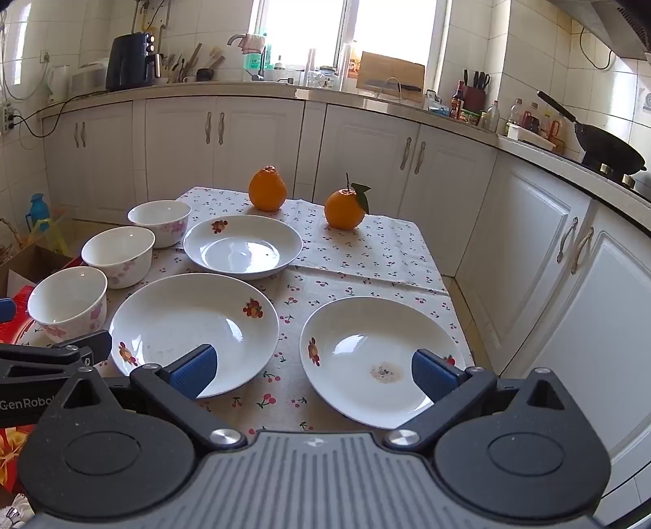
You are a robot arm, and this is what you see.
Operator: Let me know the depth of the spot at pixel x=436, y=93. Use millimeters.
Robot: 1323 millimeters
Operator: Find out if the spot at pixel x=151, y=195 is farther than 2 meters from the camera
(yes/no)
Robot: no
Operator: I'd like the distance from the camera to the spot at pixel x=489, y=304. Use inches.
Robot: 41.5 inches
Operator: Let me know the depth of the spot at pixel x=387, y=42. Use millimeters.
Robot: 1304 millimeters
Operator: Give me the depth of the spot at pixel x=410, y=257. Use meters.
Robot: 0.562 meters
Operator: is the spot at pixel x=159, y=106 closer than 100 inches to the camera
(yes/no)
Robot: yes
